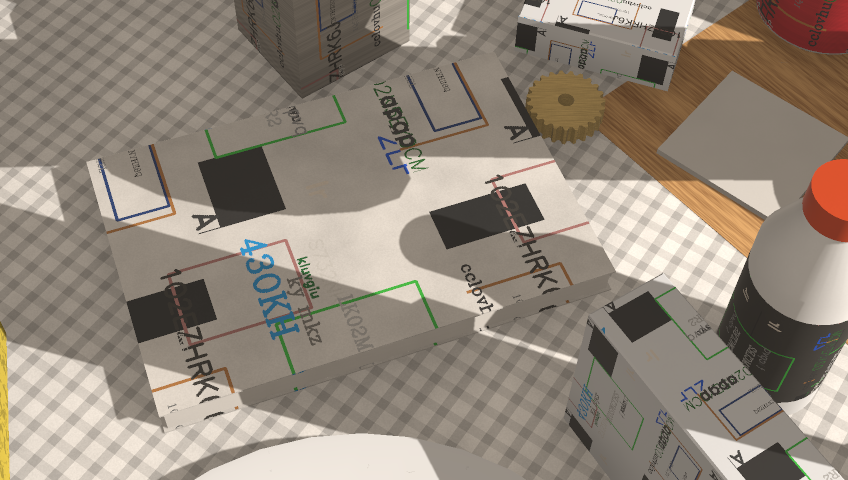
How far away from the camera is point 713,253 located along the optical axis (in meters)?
0.62

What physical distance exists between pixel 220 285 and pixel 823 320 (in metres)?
0.27

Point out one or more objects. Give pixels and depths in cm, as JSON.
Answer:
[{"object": "gear", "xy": [565, 107], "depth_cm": 65.9}]

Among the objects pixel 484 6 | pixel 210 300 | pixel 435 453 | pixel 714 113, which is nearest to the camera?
pixel 435 453

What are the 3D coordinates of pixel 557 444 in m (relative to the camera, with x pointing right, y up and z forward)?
(0.060, -0.092, 0.561)

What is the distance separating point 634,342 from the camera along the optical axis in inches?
19.11

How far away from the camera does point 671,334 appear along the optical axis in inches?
19.20

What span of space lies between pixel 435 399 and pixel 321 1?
0.21 metres

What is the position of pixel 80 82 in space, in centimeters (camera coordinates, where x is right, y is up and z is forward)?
(-18.7, 8.6, 67.9)

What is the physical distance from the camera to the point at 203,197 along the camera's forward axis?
24.24 inches

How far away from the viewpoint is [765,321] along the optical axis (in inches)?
20.34

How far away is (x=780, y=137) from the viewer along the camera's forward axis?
66.1 cm

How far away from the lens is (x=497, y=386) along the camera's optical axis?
1.895ft

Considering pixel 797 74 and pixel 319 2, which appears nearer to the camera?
pixel 319 2

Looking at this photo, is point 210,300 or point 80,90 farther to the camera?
point 80,90

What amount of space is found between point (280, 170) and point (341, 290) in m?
0.08

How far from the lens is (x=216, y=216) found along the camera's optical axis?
1.999 ft

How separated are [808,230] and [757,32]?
257 mm
